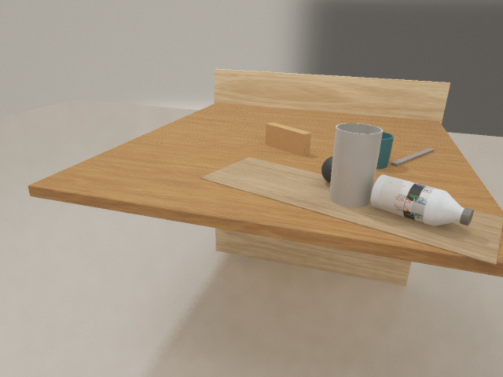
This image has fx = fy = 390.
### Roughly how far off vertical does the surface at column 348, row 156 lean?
roughly 1 degree

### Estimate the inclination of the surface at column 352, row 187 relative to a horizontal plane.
roughly 88 degrees

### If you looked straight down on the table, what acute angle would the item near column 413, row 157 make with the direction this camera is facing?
roughly 47 degrees

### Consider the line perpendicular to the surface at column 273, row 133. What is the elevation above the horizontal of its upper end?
roughly 0 degrees

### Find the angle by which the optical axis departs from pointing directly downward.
roughly 68 degrees

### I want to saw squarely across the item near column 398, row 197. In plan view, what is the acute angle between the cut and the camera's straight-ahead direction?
roughly 42 degrees

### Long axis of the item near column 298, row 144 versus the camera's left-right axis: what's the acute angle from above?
roughly 49 degrees

